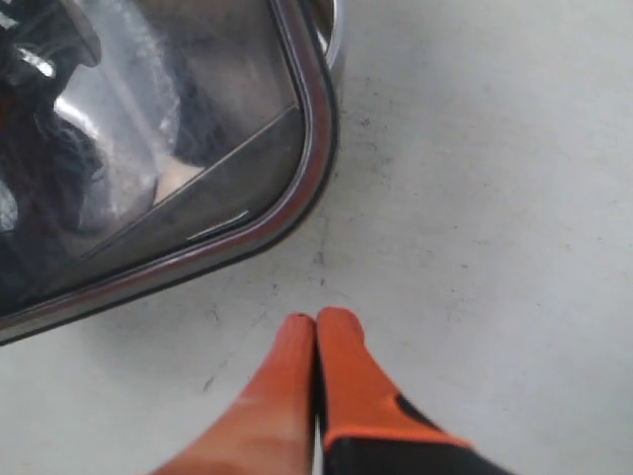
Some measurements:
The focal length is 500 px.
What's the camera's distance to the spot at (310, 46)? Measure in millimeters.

144mm

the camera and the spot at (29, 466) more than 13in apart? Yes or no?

No

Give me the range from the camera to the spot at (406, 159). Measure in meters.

0.213m

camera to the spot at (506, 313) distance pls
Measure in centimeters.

20.8cm

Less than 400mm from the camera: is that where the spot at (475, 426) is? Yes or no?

Yes

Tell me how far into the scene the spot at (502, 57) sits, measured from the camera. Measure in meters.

0.201m

